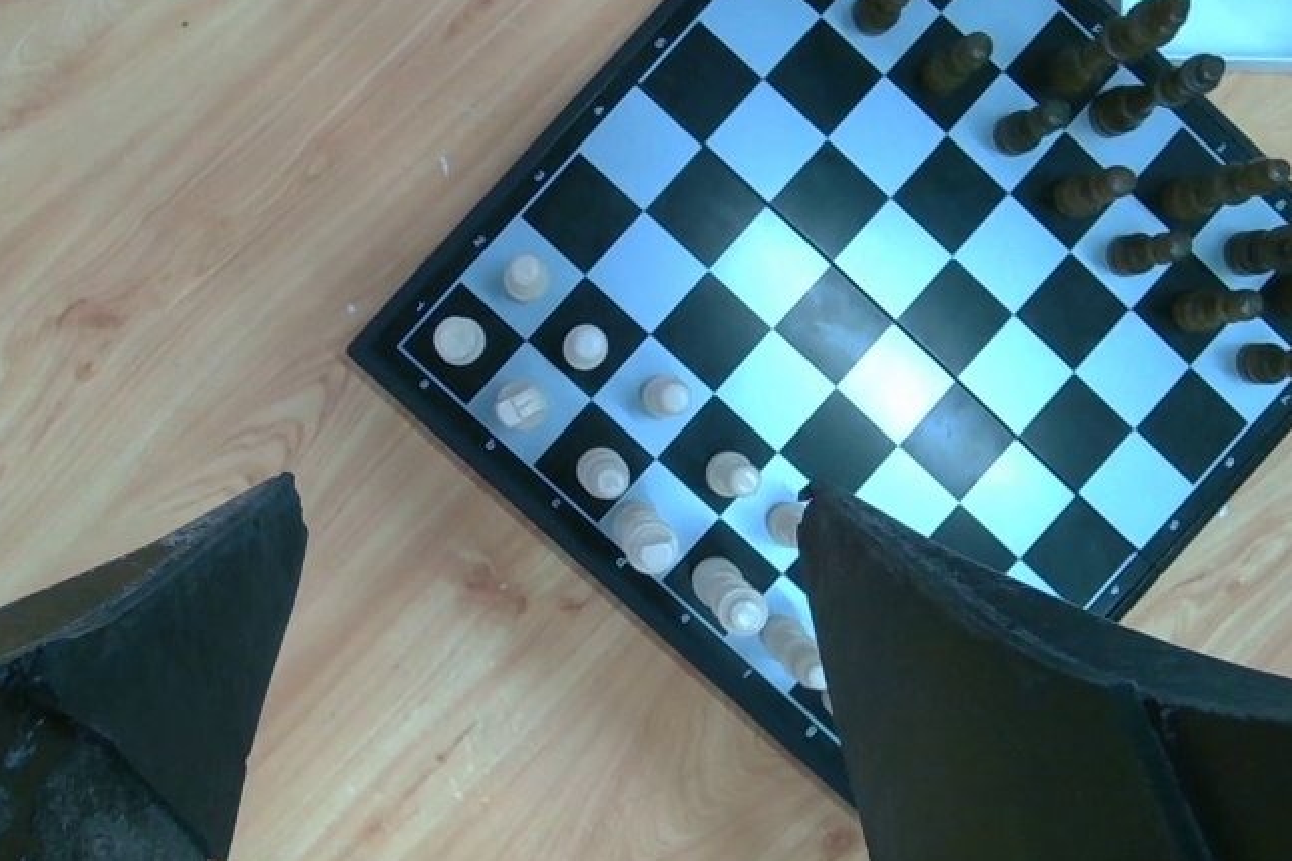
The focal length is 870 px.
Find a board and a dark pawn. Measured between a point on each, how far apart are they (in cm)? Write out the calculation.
Board: pixel (777, 217), depth ≈ 31.5 cm
Dark pawn: pixel (1084, 193), depth ≈ 30.6 cm
Gap in the image plane ≈ 10.8 cm
Depth gap = 31.5 - 30.6 = 0.9 cm
Total distance = √(gap in the image plane² + depth gap²) = √(10.8² + 0.9²) = 10.8 cm
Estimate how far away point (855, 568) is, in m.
0.12
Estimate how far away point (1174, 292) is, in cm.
32.0
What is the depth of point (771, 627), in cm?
31.6
